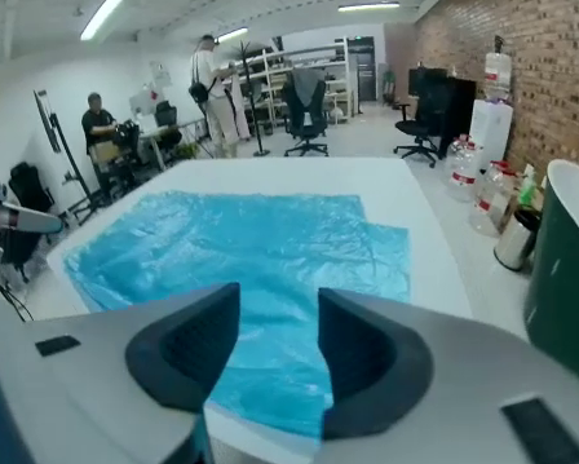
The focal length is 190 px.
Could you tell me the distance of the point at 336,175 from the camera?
441mm

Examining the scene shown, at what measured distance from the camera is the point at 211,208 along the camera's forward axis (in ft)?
1.264

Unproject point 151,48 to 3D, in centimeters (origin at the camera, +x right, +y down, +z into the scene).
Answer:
(-284.0, -365.7, 229.2)

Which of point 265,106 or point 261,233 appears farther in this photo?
point 265,106

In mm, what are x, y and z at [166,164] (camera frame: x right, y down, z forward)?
(-2259, -1159, 2988)

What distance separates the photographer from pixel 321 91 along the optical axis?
5.921 ft

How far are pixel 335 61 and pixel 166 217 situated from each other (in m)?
4.708

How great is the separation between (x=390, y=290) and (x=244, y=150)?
11.027ft

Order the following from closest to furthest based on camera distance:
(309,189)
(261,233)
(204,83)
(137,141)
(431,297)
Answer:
(431,297), (261,233), (309,189), (204,83), (137,141)

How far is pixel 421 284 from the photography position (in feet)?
0.683

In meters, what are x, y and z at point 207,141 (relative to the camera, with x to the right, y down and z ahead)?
(-1.976, -2.129, 4.062)

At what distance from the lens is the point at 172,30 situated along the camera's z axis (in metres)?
2.171

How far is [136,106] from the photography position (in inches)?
98.88

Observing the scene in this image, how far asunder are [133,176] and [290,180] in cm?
328.2

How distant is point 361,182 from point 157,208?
0.483 metres

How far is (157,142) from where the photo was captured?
2625 millimetres

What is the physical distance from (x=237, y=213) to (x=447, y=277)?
0.344 m

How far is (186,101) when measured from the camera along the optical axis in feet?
11.672

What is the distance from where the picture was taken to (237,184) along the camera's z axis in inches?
18.55

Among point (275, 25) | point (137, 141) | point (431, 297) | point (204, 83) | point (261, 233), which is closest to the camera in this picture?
point (431, 297)

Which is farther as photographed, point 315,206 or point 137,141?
point 137,141

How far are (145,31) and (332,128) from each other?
179.16 inches

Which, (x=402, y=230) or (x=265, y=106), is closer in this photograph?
(x=402, y=230)
